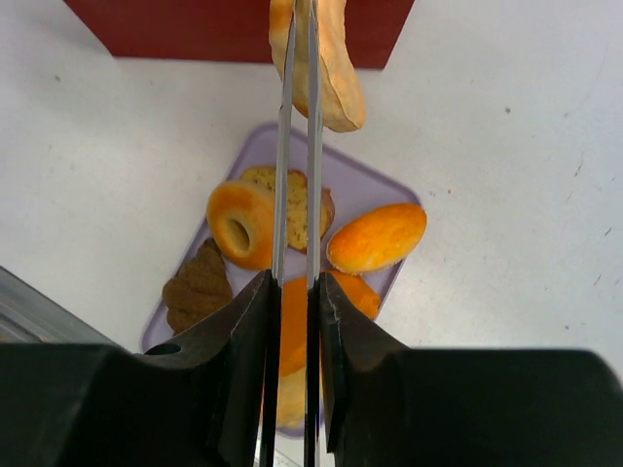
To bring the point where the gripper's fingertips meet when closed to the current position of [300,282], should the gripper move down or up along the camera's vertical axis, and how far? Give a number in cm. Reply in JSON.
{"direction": "down", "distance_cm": 2.8}

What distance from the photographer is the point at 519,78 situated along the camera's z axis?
0.46m

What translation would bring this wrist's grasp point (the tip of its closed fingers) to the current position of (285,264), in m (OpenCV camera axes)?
(-0.023, 0.012, 0.281)

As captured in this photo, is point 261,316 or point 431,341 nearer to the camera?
point 261,316

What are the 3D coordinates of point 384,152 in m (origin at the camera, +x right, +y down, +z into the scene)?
(0.085, -0.102, 0.447)

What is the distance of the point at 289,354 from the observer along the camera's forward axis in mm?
350

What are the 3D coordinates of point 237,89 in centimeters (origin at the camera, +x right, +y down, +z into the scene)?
(-8.7, -17.4, 44.2)

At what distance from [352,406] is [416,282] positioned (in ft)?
1.33

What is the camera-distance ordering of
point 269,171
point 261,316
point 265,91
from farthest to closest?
point 265,91
point 269,171
point 261,316

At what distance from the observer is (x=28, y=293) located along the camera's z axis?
0.42 metres

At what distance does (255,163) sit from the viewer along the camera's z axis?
17.17 inches

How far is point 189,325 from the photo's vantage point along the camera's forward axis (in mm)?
383

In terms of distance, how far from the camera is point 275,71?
1.461ft

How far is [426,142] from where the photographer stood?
0.45m

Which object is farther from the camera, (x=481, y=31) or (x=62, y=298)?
(x=481, y=31)

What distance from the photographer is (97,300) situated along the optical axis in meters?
0.42

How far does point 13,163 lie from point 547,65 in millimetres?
641

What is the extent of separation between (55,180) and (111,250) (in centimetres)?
10.2

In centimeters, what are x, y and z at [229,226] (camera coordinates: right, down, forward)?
(-8.4, -1.3, 38.8)

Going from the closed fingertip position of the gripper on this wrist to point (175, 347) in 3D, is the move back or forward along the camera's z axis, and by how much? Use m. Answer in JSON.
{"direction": "back", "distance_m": 0.073}

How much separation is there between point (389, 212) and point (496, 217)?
15.1 cm

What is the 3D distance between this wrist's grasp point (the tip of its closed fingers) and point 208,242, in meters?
0.28

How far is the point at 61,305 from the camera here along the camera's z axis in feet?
1.37

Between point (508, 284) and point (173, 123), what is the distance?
43.3 centimetres

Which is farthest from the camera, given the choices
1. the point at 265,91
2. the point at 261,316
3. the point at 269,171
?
the point at 265,91

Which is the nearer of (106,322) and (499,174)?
(106,322)

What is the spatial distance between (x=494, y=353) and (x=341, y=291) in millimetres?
88
